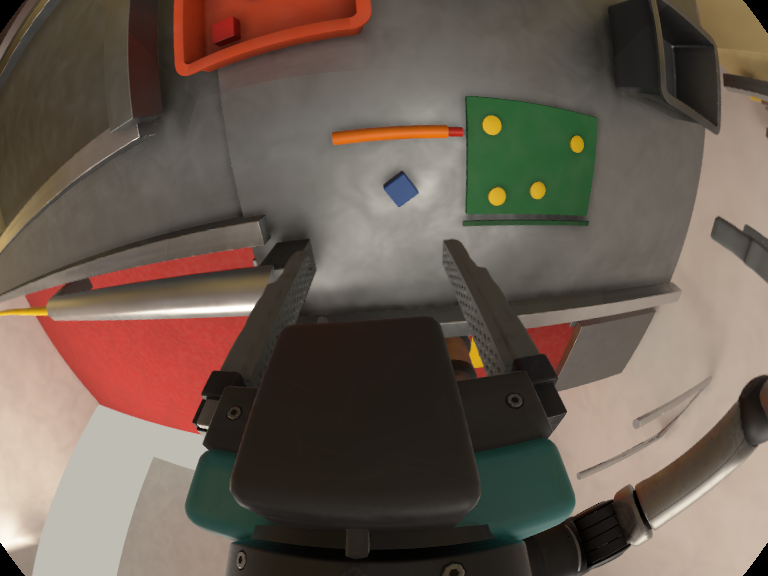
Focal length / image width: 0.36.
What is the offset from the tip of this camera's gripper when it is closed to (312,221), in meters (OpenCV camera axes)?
(-0.088, -0.067, 0.176)

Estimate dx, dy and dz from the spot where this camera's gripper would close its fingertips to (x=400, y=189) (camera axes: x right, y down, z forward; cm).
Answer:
(2.3, -9.2, 13.2)

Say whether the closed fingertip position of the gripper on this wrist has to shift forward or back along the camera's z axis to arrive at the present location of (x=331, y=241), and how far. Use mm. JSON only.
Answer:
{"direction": "forward", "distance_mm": 192}

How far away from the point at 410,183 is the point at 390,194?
0.085ft

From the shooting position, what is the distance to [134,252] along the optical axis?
325mm

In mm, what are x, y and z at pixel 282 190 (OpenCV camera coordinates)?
(-128, -123, 319)

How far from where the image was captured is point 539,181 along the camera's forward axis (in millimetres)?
306

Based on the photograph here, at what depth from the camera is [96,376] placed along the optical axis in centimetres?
207.0

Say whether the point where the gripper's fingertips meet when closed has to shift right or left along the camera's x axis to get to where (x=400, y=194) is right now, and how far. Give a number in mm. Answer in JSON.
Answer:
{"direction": "right", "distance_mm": 23}

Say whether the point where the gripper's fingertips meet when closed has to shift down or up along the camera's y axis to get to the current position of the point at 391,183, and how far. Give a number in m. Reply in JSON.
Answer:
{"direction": "up", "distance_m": 0.098}

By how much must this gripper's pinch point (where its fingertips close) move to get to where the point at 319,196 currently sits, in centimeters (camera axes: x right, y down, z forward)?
(-7.6, -9.5, 15.8)

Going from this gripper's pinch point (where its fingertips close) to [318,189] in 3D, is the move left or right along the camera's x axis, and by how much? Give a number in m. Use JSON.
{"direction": "left", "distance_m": 0.076}

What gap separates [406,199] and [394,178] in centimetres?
2.8

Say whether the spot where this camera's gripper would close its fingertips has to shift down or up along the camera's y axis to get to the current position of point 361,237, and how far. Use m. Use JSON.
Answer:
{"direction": "up", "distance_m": 0.047}

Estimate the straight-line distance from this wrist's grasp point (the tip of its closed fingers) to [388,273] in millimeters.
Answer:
220

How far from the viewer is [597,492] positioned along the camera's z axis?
1.149 m

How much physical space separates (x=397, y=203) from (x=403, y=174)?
1.37 inches

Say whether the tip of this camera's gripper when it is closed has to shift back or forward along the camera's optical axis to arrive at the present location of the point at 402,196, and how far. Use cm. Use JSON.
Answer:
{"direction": "forward", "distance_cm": 13.7}

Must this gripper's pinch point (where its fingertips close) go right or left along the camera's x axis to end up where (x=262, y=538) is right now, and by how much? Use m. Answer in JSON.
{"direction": "left", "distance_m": 0.016}

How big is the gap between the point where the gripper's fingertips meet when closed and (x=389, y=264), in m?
0.213
